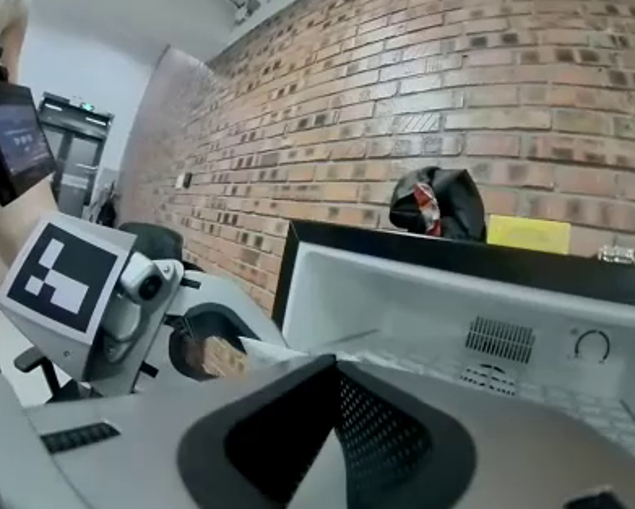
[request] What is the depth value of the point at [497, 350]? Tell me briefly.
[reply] The estimated depth of the point at [497, 350] from the camera is 27.8 centimetres.
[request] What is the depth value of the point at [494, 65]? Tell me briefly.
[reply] The estimated depth of the point at [494, 65] from the camera is 38.9 centimetres.
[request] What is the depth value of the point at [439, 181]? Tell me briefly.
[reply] The estimated depth of the point at [439, 181] from the camera is 24.9 centimetres.
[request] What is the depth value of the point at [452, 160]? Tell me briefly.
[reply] The estimated depth of the point at [452, 160] from the camera is 46.2 centimetres.
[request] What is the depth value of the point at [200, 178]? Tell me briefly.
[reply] The estimated depth of the point at [200, 178] from the camera is 130.0 centimetres.
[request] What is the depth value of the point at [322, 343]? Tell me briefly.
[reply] The estimated depth of the point at [322, 343] from the camera is 28.7 centimetres.
